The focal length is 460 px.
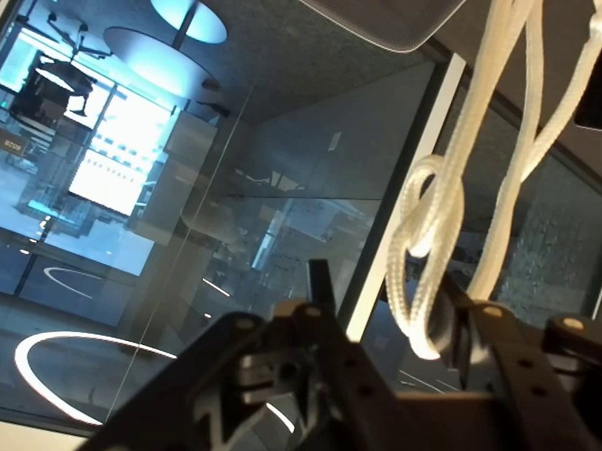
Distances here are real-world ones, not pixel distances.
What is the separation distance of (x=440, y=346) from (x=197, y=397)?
0.291ft

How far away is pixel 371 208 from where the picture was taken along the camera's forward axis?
2.501m

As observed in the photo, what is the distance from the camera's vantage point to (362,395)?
8.7 centimetres

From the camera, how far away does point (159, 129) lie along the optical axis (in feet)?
11.918

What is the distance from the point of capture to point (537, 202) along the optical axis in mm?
3007

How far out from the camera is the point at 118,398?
3241mm

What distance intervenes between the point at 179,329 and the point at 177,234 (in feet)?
2.427

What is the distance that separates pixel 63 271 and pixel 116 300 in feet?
1.427

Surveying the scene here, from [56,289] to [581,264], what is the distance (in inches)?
144.86

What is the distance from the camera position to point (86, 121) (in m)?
3.463

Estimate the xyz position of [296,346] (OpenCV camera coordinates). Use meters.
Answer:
(-0.001, 0.030, 0.114)

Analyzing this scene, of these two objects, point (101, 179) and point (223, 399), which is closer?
point (223, 399)

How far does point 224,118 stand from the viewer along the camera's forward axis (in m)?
3.716

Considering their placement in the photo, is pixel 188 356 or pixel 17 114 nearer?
pixel 188 356

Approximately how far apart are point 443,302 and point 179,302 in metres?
3.615

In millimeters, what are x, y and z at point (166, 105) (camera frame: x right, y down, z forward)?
(-1072, -958, 3649)

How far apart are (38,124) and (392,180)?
2.638 meters

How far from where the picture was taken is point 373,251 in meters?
2.379

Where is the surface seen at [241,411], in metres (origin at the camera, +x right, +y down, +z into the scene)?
(-0.015, 0.048, 0.117)

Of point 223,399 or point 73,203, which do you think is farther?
point 73,203

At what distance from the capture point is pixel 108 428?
3.25 inches
